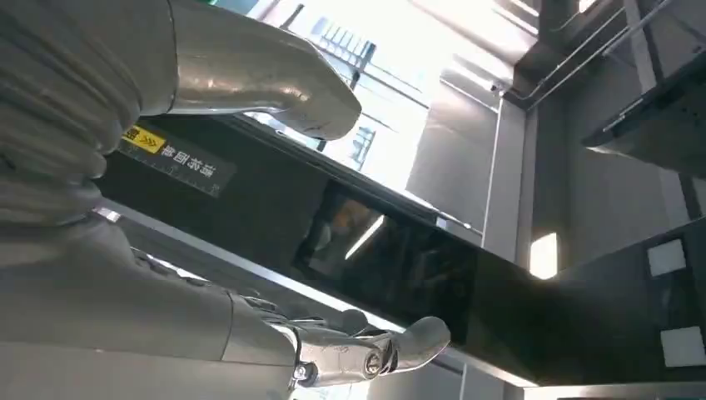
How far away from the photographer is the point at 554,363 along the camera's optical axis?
17.28 inches

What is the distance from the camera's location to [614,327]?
15.45 inches

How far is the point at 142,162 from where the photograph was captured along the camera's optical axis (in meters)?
0.398

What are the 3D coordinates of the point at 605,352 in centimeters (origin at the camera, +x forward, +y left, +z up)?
(39.1, -27.6, -16.5)

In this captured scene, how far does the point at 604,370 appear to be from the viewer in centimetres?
38.4

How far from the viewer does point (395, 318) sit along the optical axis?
16.34 inches

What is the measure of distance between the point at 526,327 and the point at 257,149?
413 mm

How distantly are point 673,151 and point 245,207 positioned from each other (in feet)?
3.743

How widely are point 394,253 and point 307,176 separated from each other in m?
0.145

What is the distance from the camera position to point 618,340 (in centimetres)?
38.3

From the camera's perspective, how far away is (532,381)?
438 mm

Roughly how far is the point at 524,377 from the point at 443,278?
6.01 inches

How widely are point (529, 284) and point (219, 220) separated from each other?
413 millimetres

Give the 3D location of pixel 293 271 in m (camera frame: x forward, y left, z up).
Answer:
(0.401, 0.068, -0.077)

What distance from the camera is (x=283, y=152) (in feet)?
1.495

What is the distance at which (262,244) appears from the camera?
1.318ft

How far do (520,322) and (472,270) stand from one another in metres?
0.090

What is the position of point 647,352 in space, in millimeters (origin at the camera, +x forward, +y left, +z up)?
(353, -290, -149)
